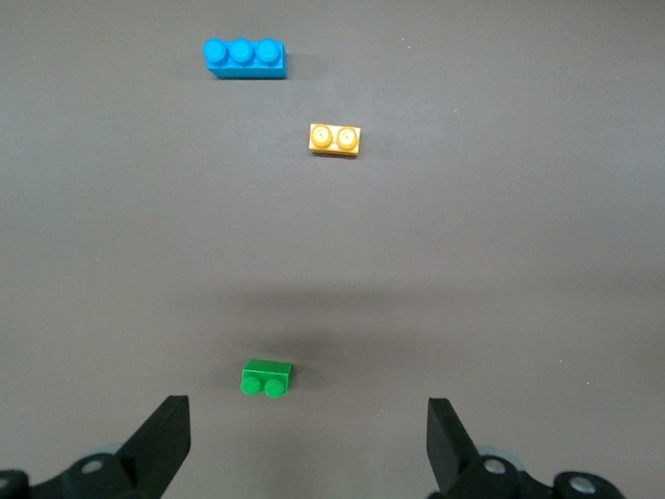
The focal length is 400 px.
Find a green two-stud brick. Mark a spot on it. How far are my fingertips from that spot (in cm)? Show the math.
Where the fingertips would meet: at (310, 406), depth ≈ 16.4 cm
Green two-stud brick: at (268, 376), depth ≈ 54.3 cm
Forward = object depth - fingertip depth = 54.3 - 16.4 = 37.9 cm
Right of the fingertips ≈ -8.0 cm
Down from the fingertips ≈ 10.4 cm
Distance = sqrt(forward^2 + right^2 + down^2) = sqrt(37.9^2 + (-8.0)^2 + 10.4^2) = 40.1 cm
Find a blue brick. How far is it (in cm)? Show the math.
Pixel: (241, 57)
Edges: (206, 58), (286, 58)
Span in pixels = 286 - 206 = 80 px
Real span ≈ 9.5 cm
Distance = focal length * real span / span in pixels = 400 * 9.5 / 80 = 47.5 cm
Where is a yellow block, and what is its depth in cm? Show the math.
Pixel: (330, 139)
Edges: (310, 137), (359, 141)
Span in pixels = sqrt((359 - 310)^2 + (141 - 137)^2) = 49 px
Real span ≈ 5.9 cm
Distance = focal length * real span / span in pixels = 400 * 5.9 / 49 = 48.2 cm
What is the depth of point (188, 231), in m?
0.55
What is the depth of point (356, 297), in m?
0.57
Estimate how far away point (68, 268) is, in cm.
56.2
